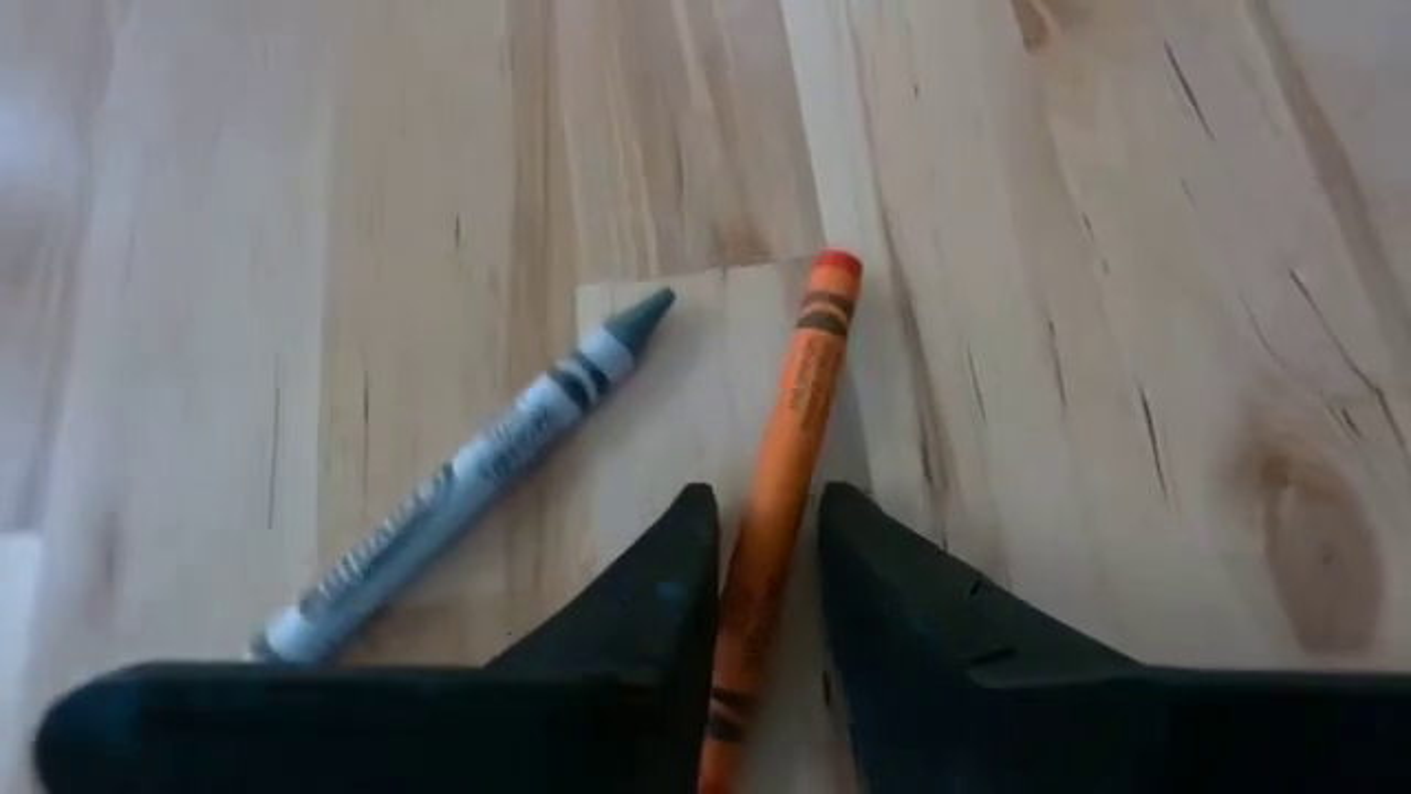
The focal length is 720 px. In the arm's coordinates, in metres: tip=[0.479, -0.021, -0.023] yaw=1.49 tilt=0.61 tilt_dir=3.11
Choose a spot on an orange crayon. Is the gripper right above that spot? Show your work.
Orange crayon: pixel (794, 420)
Spot straight below the gripper: (775, 528)
Error right in the image: about 0.001 m
Error up in the image: about 0.010 m
Image right, in the arm's axes = (cos(yaw), sin(yaw)) = (cos(1.49), sin(1.49)) = (0.081, 0.997)
Image up, in the arm's axes = (-sin(yaw), cos(yaw)) = (-0.997, 0.081)
Move = error right * image right + error up * image up = 0.001 * (0.081, 0.997) + 0.010 * (-0.997, 0.081) = (-0.010, 0.002) m
Goal = tip + move = (0.479, -0.021) + (-0.010, 0.002) = (0.469, -0.019) m
Distance to move = sqrt((-0.010)^2 + 0.002^2) = 0.010 m
Lined up (within 0.02 m)? 0.010 < 0.02, so yes
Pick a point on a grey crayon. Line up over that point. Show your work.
Grey crayon: pixel (475, 473)
Spot straight below the gripper: (775, 528)
Error right in the image: about -0.040 m
Error up in the image: about 0.006 m
Image right, in the arm's axes = (cos(yaw), sin(yaw)) = (cos(1.49), sin(1.49)) = (0.081, 0.997)
Image up, in the arm's axes = (-sin(yaw), cos(yaw)) = (-0.997, 0.081)
Move = error right * image right + error up * image up = -0.040 * (0.081, 0.997) + 0.006 * (-0.997, 0.081) = (-0.009, -0.039) m
Goal = tip + move = (0.479, -0.021) + (-0.009, -0.039) = (0.470, -0.060) m
Distance to move = sqrt((-0.009)^2 + (-0.039)^2) = 0.040 m
Already lined up (within 0.02 m)? 0.040 >= 0.02, so no
